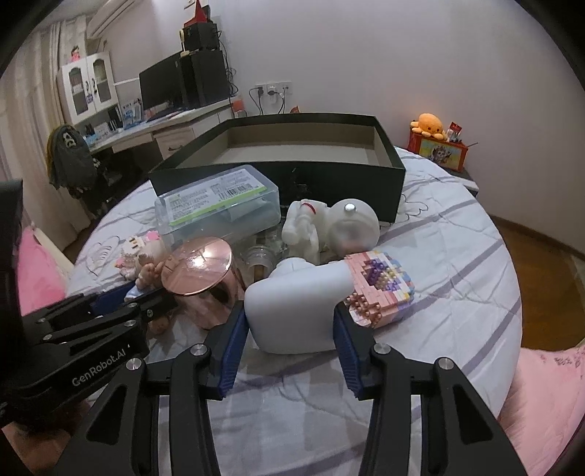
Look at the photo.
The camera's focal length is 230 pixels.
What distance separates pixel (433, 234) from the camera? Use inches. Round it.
about 7 in
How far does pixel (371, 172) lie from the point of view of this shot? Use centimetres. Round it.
about 17 cm
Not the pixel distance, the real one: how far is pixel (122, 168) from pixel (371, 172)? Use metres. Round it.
about 2.03 m
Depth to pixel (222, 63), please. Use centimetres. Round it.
about 101 cm
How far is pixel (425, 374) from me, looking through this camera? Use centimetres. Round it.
about 6 cm
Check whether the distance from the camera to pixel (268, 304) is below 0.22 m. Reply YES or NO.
YES
